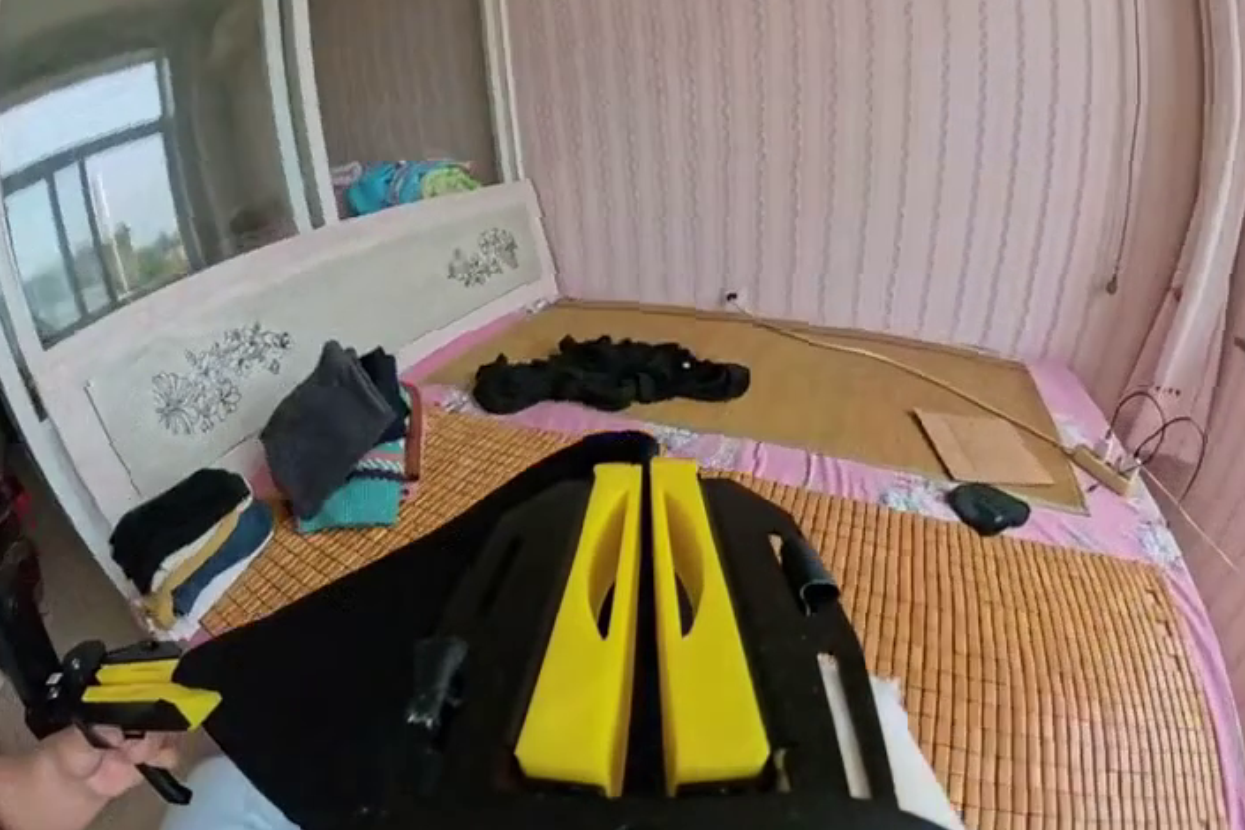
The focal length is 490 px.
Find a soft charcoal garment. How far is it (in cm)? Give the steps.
Pixel: (606, 375)
Edge pixels: (475, 375), (747, 371)
Size in pixels = sqrt((747 - 475)^2 + (375 - 371)^2) = 272 px
Real size: about 70.5 cm
Depth = focal length * real size / size in pixels = 490 * 70.5 / 272 = 127.0 cm
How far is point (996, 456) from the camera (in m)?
0.941
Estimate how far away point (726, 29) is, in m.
1.153
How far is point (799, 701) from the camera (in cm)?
6.4
